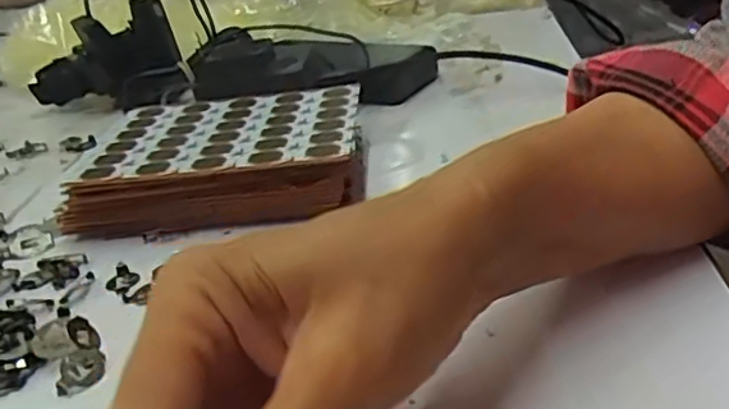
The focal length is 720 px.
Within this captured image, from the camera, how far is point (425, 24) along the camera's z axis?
689 millimetres

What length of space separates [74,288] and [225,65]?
0.184 m

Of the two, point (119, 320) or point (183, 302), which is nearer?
point (183, 302)

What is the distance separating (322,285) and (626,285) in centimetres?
16.1

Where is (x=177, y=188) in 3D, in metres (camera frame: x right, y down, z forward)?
(-0.096, -0.008, 0.368)

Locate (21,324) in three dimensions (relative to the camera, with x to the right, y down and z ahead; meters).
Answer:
(-0.148, 0.052, 0.310)

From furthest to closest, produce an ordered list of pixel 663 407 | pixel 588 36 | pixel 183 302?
pixel 588 36 > pixel 663 407 > pixel 183 302

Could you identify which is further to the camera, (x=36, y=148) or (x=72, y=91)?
(x=72, y=91)

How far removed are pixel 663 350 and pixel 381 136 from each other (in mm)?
253

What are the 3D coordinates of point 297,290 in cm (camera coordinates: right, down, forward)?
(-1.8, 2.3, 18.9)

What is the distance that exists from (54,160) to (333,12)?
1.008 ft

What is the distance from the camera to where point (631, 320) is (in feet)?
0.914

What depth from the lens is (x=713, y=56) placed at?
29.7cm

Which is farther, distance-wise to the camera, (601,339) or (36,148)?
(36,148)

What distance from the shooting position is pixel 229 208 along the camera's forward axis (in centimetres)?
37.3

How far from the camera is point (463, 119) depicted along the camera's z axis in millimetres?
494

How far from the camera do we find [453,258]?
0.677 ft

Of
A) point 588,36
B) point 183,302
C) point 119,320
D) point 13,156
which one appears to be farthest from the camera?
point 588,36

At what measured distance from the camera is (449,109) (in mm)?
503

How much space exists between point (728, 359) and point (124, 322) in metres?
0.245

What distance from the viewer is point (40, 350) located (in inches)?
11.66

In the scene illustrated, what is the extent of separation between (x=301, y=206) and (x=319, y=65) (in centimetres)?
15.8

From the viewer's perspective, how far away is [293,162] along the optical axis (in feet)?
1.190
